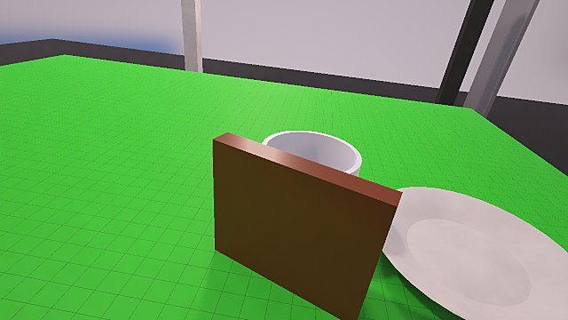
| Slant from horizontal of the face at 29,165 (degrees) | 0 |
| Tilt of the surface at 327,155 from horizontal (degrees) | 90 |
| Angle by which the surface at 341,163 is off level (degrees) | 90 |
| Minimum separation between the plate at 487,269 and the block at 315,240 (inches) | 1.8 |
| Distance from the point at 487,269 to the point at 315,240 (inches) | 8.8 |
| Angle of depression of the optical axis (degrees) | 28 |
